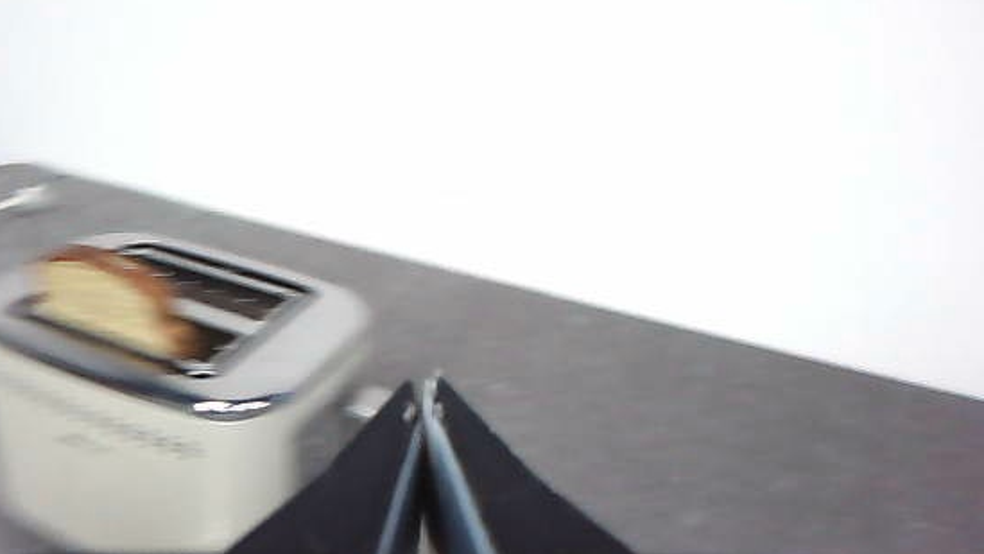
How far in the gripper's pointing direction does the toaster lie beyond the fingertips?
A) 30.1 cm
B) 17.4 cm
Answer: A
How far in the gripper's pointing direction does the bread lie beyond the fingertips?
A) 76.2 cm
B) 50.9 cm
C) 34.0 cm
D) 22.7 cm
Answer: C
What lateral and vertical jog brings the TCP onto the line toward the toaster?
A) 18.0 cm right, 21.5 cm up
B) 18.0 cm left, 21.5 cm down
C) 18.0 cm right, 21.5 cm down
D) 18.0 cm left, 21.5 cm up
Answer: B
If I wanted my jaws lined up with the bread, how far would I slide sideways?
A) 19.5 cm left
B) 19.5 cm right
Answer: A
